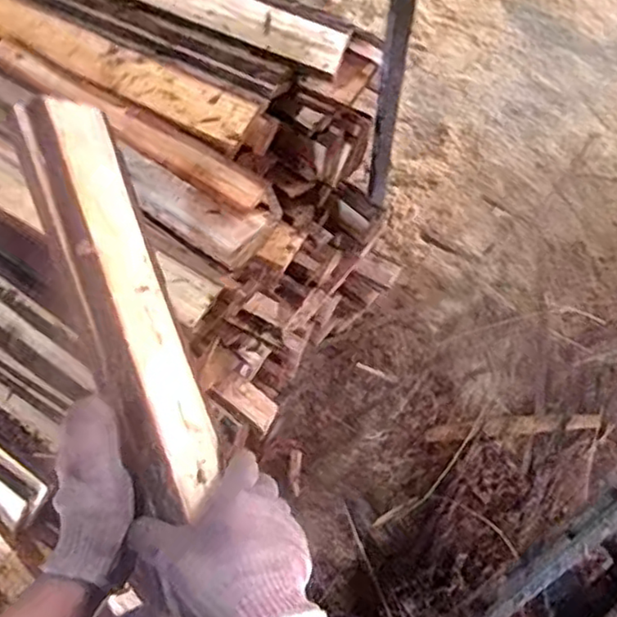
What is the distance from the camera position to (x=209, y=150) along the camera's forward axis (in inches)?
34.65

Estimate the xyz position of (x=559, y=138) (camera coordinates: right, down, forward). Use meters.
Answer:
(0.688, -0.466, 1.825)

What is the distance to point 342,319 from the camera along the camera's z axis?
53.81 inches

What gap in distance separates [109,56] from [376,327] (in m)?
0.895

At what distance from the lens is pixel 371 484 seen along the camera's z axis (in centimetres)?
147.0

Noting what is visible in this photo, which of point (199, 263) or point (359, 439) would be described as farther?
point (359, 439)

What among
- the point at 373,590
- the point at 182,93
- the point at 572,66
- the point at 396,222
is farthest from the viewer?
the point at 572,66

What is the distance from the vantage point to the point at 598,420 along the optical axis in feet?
4.973

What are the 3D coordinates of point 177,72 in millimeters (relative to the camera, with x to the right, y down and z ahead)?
(-185, -333, 931)

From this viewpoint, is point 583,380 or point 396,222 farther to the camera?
point 396,222

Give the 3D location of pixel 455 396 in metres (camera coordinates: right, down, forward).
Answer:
(0.340, 0.204, 1.528)

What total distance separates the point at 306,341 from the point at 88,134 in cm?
74.2

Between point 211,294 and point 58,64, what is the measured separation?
1.372 feet

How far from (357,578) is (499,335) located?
0.656 m

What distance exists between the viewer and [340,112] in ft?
3.374

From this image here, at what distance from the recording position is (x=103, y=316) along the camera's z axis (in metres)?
0.557

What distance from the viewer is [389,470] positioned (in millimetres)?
1480

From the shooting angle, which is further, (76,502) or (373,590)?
(373,590)

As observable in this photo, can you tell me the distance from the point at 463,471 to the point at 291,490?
0.386 metres

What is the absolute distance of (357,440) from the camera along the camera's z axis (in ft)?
4.930

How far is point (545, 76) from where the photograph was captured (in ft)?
6.239

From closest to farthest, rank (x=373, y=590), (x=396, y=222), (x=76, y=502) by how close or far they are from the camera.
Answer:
(x=76, y=502) → (x=373, y=590) → (x=396, y=222)

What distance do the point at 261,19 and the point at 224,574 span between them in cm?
79.4
